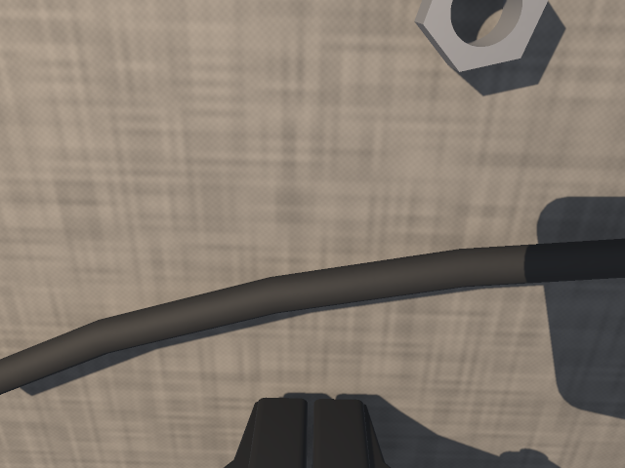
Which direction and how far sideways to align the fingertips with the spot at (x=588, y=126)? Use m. 0.040 m right
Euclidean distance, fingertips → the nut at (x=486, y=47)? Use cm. 7.4 cm
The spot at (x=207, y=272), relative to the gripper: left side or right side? left
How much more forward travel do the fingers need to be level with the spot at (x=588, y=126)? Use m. 0.005 m
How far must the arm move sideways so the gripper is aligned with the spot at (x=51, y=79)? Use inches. 1.4 in left
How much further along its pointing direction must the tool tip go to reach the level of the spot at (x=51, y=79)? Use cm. 0.6 cm
